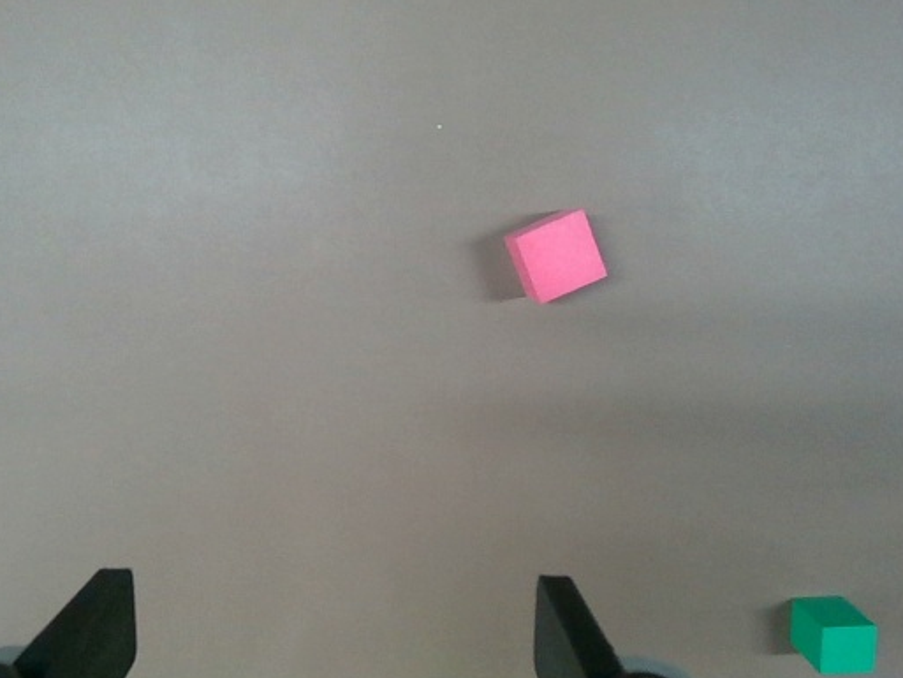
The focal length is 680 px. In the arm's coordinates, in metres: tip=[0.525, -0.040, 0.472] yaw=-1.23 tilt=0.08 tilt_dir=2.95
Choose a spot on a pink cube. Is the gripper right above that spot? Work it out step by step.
Pink cube: pixel (555, 252)
Going straight down, the gripper lands at: (387, 343)
Error right in the image: about 0.140 m
Error up in the image: about 0.081 m
Image right, in the arm's axes = (cos(yaw), sin(yaw)) = (cos(-1.23), sin(-1.23)) = (0.334, -0.942)
Image up, in the arm's axes = (-sin(yaw), cos(yaw)) = (0.942, 0.334)
Move = error right * image right + error up * image up = 0.140 * (0.334, -0.942) + 0.081 * (0.942, 0.334) = (0.123, -0.105) m
New position = tip + move = (0.525, -0.040) + (0.123, -0.105) = (0.648, -0.145) m
Distance to move = sqrt(0.123^2 + (-0.105)^2) = 0.162 m
Lined up (within 0.02 m)? 0.162 >= 0.02, so no
